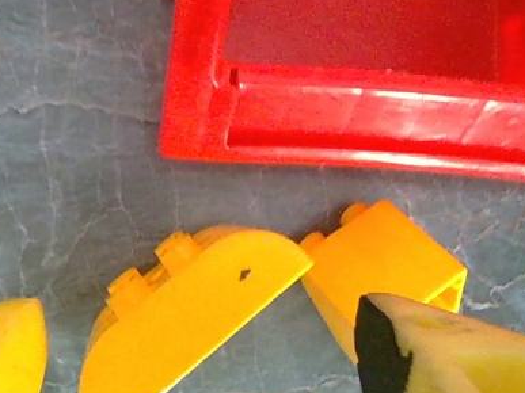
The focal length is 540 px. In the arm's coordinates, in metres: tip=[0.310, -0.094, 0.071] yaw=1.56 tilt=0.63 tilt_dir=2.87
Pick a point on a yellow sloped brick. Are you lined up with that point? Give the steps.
Yellow sloped brick: pixel (177, 348)
Where the gripper would land if lowered straight down: (175, 297)
Error right in the image ≈ 0.000 m
Error up in the image ≈ -0.011 m
Image right, in the arm's axes = (cos(yaw), sin(yaw)) = (cos(1.56), sin(1.56)) = (0.011, 1.000)
Image up, in the arm's axes = (-sin(yaw), cos(yaw)) = (-1.000, 0.011)
Move = error right × image right + error up × image up = 0.000 × (0.011, 1.000) + (-0.011) × (-1.000, 0.011) = (0.011, 0.000) m
Target = tip + move = (0.310, -0.094) + (0.011, 0.000) = (0.321, -0.094) m
Length of the move = √(0.011² + 0.000²) = 0.011 m
Lined up (within 0.02 m)? 0.011 < 0.02, so yes
